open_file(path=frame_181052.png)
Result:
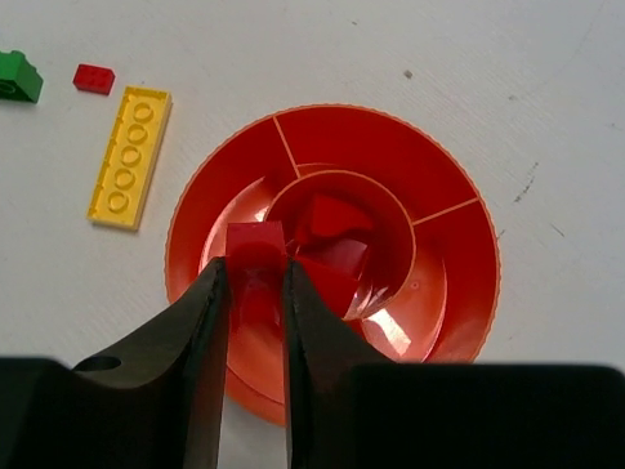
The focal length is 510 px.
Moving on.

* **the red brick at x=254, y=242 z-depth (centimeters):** 13.7
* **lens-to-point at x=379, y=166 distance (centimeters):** 28.7
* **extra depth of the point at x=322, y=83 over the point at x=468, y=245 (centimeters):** 9.9
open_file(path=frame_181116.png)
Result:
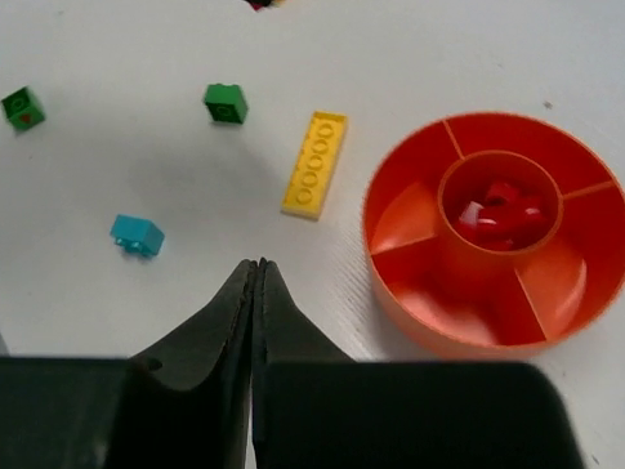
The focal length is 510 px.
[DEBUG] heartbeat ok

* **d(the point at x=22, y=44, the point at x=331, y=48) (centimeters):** 36.1
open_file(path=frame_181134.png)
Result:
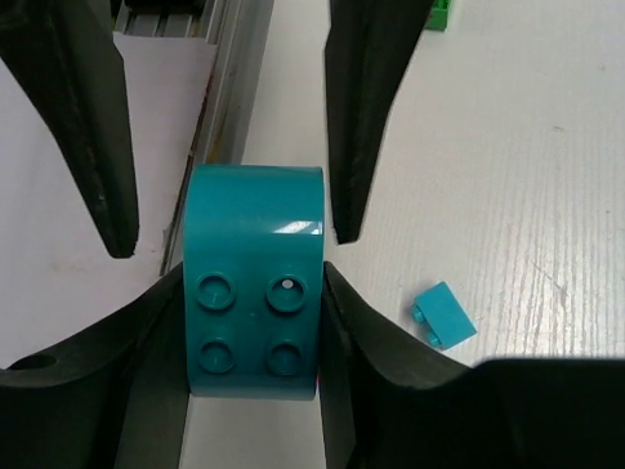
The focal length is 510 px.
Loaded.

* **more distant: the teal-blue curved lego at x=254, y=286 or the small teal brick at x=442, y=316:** small teal brick
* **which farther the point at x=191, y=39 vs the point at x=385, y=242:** point at x=191, y=39
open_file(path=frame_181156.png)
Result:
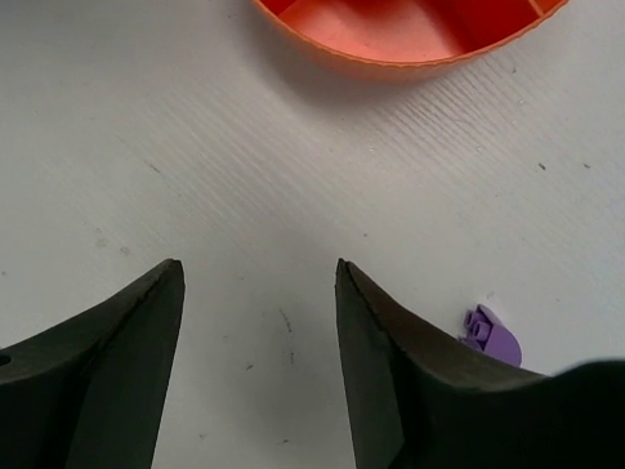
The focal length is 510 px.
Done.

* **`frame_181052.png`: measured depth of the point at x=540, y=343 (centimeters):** 31.5
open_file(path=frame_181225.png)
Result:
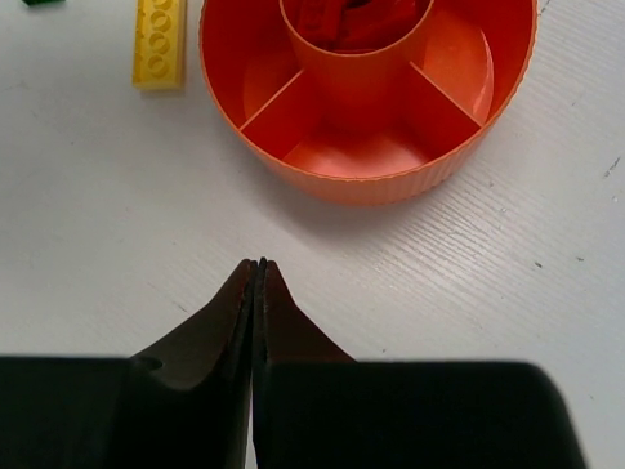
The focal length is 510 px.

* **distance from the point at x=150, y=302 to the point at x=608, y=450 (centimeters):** 26.8
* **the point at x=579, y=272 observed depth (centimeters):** 28.6
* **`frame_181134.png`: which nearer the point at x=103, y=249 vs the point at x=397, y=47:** point at x=397, y=47
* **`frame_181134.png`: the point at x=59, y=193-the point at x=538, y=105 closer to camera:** point at x=538, y=105
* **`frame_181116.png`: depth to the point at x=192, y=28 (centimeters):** 51.9
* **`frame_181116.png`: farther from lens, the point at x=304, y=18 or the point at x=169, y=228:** point at x=304, y=18
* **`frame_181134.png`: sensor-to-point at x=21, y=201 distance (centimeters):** 38.0
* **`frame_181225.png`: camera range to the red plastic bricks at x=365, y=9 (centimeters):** 22.0
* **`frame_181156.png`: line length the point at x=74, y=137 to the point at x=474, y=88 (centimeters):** 22.3
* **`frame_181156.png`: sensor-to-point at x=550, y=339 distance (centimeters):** 28.6
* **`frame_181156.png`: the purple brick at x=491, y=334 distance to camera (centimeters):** 25.6
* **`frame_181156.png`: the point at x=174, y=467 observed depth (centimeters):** 31.6
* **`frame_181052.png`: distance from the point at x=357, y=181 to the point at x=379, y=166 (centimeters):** 7.9
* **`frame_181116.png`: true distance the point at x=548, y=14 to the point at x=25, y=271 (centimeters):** 52.6
